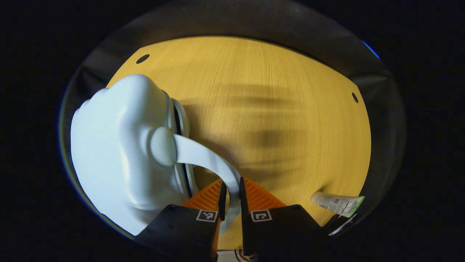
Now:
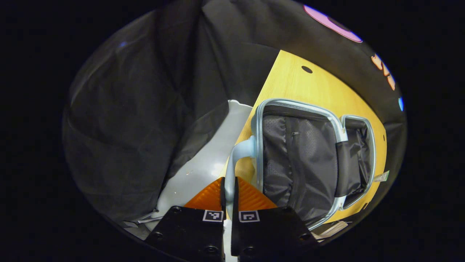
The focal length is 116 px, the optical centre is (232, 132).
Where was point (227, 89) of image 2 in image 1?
hidden
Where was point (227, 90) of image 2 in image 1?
hidden
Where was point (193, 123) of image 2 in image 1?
hidden
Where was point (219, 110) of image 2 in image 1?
hidden
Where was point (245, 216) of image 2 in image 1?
on the gripper
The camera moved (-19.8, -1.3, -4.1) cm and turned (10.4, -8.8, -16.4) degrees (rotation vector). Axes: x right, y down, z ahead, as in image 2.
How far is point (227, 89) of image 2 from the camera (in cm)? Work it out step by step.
In image 1: hidden, so can't triangulate
Depth ≈ 91.3 cm
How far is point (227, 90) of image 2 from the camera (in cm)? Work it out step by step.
In image 1: hidden, so can't triangulate
Depth ≈ 91.7 cm
